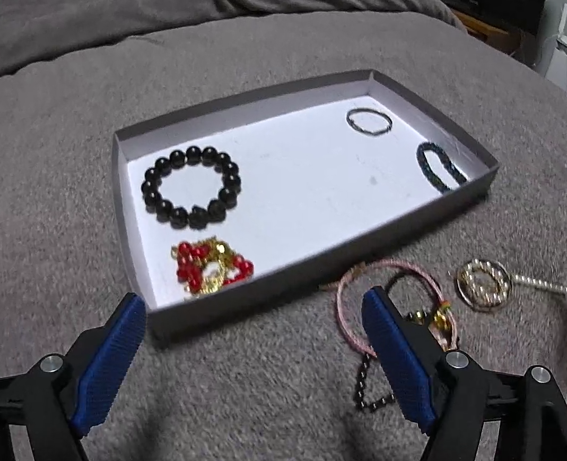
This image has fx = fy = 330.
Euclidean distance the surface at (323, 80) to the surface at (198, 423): 32.4 cm
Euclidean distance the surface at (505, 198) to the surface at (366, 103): 18.5 cm
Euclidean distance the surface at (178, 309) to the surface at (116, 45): 58.2 cm
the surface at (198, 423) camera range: 14.2 cm
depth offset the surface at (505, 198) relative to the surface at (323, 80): -6.7 cm
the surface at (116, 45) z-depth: 49.4 cm
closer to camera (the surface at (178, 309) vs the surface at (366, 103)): the surface at (178, 309)
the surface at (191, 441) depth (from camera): 13.5 cm
